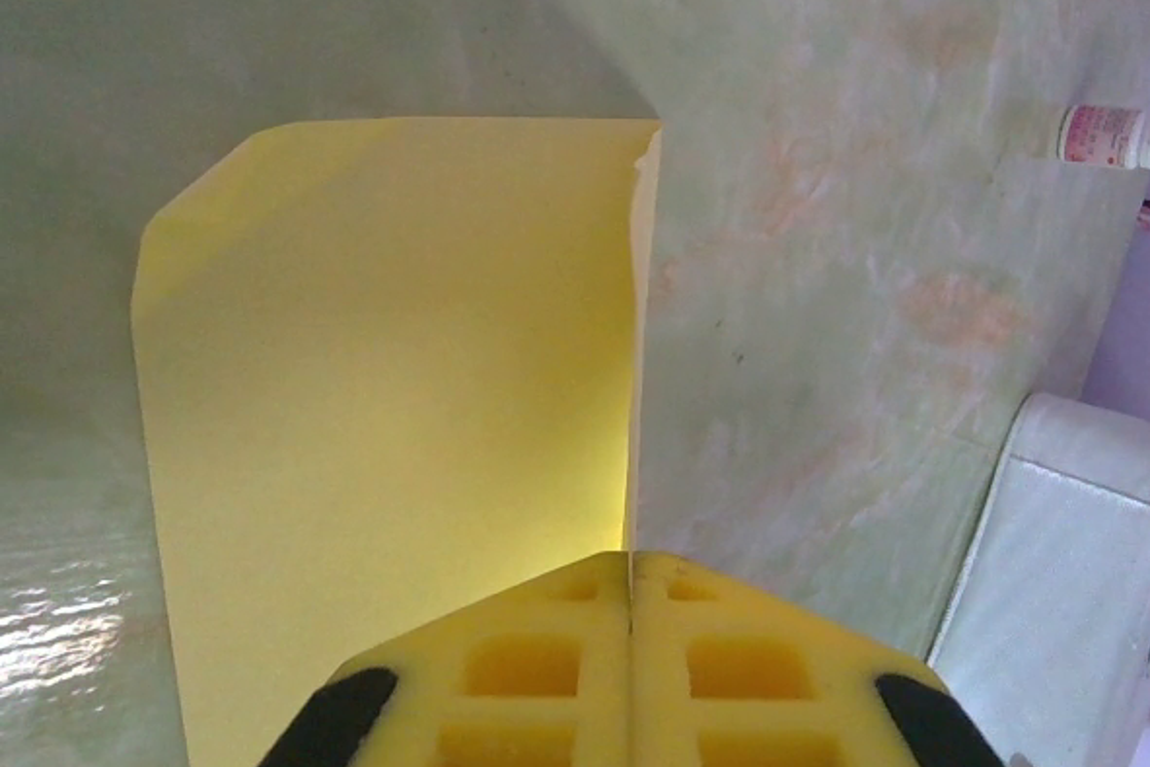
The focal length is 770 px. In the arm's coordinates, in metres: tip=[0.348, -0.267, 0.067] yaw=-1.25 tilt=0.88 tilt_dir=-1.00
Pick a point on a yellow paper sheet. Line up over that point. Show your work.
Yellow paper sheet: pixel (386, 306)
Going straight down, the gripper lands at: (403, 420)
Offset right in the picture ≈ -0.001 m
Offset up in the picture ≈ 0.020 m
Picture right, in the arm's axes = (cos(yaw), sin(yaw)) = (cos(-1.25), sin(-1.25)) = (0.315, -0.949)
Picture up, in the arm's axes = (-sin(yaw), cos(yaw)) = (0.949, 0.315)
Move = offset right * picture right + offset up * picture up = -0.001 * (0.315, -0.949) + 0.020 * (0.949, 0.315) = (0.019, 0.007) m
Goal = tip + move = (0.348, -0.267) + (0.019, 0.007) = (0.367, -0.260) m
Length of the move = sqrt(0.019^2 + 0.007^2) = 0.02025 m
Lined up already (within 0.02 m)? 0.02025 >= 0.02, so no
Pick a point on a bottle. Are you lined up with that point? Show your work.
Bottle: pixel (1117, 139)
Going straight down, the gripper lands at: (403, 420)
Offset right in the picture ≈ 0.365 m
Offset up in the picture ≈ 0.022 m
Picture right, in the arm's axes = (cos(yaw), sin(yaw)) = (cos(-1.25), sin(-1.25)) = (0.315, -0.949)
Picture up, in the arm's axes = (-sin(yaw), cos(yaw)) = (0.949, 0.315)
Move = offset right * picture right + offset up * picture up = 0.365 * (0.315, -0.949) + 0.022 * (0.949, 0.315) = (0.136, -0.339) m
Goal = tip + move = (0.348, -0.267) + (0.136, -0.339) = (0.484, -0.606) m
Length of the move = sqrt(0.136^2 + (-0.339)^2) = 0.365 m
Lined up (within 0.02 m)? 0.365 >= 0.02, so no
